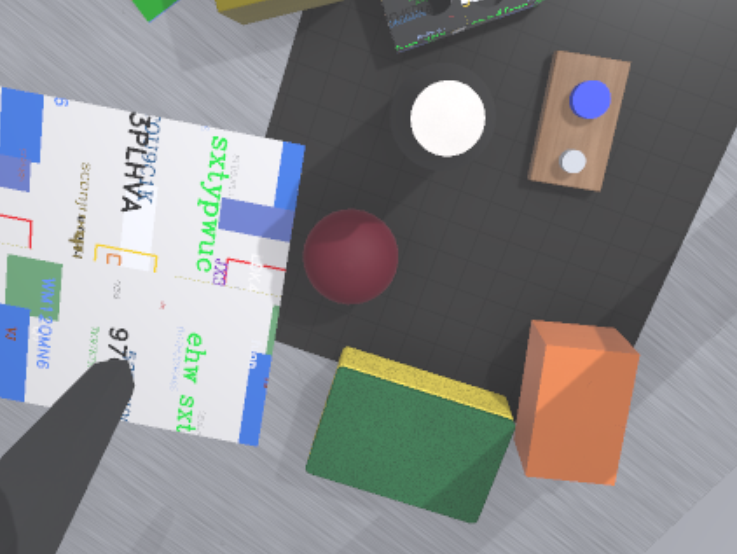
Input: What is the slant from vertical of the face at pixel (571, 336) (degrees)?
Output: 0°
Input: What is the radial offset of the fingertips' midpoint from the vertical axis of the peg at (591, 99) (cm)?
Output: 10.9 centimeters
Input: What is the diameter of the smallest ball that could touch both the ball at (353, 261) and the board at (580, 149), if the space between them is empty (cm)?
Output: 8.9 centimeters
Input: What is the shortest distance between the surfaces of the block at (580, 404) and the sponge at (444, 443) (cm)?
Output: 0.9 centimeters
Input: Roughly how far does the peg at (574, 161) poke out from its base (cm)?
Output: 0.9 centimeters
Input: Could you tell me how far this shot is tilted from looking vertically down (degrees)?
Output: 15°
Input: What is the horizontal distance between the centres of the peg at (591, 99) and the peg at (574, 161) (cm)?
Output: 3.6 centimeters
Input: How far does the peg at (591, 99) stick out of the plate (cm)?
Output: 0.8 centimeters
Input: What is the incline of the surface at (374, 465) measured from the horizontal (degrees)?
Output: 0°
